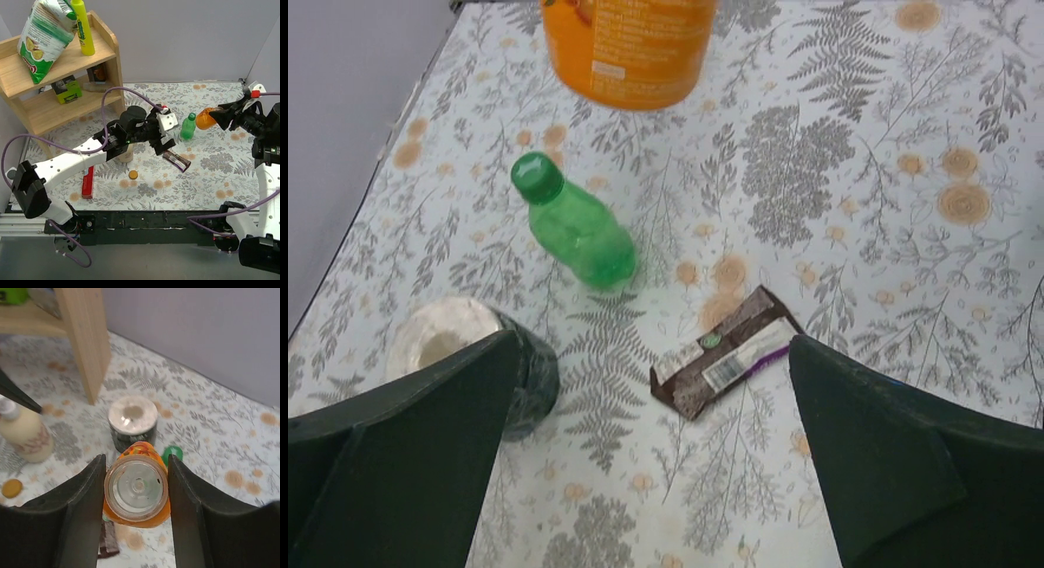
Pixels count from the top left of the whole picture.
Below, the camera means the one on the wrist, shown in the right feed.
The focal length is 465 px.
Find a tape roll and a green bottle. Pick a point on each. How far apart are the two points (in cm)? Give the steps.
Tape roll: pixel (468, 317), depth ≈ 34.4 cm
Green bottle: pixel (579, 226), depth ≈ 34.0 cm
Difference across the image ≈ 10.7 cm
Depth difference = 34.4 − 34.0 = 0.4 cm
Total distance = √(difference across the image² + depth difference²) = √(10.7² + 0.4²) = 10.7 cm
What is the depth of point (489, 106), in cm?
56.6
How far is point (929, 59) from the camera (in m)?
0.441
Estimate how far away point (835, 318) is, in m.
0.379
